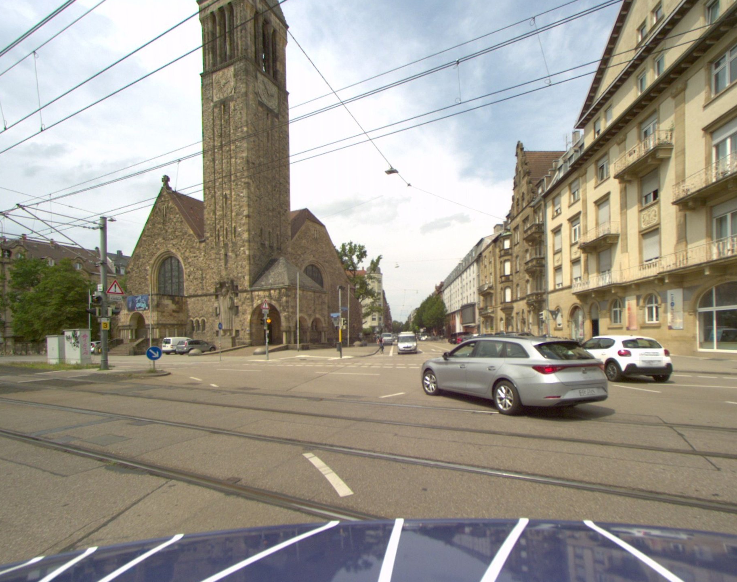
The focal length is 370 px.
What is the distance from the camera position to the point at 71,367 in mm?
21506

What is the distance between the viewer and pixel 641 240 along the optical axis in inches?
878

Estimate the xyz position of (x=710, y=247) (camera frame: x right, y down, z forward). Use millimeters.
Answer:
(15892, -2027, 16093)

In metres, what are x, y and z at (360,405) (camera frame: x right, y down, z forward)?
(-0.18, 2.67, 8.32)

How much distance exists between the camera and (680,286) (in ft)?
60.8

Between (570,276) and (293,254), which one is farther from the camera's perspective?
(293,254)

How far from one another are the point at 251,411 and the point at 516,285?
44.3 metres

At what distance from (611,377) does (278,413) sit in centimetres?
628

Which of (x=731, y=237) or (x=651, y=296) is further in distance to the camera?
(x=651, y=296)

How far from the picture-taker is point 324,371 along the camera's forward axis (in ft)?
55.9

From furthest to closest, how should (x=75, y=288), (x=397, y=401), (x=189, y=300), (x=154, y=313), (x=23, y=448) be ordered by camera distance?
(x=75, y=288) → (x=189, y=300) → (x=154, y=313) → (x=397, y=401) → (x=23, y=448)

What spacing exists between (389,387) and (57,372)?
17.6 m

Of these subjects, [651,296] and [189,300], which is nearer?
[651,296]

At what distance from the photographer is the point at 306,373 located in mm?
16145

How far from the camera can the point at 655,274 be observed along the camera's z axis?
2067cm

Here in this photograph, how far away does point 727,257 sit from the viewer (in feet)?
49.5

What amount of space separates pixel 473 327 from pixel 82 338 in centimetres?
6370

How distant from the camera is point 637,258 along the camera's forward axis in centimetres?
2259

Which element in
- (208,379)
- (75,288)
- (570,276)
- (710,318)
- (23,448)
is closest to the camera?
(23,448)

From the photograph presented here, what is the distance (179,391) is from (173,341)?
32218 millimetres

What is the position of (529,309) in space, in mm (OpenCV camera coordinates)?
(18959, 2191, 41712)

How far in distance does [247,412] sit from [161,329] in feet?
137

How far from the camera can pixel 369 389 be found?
10859 mm
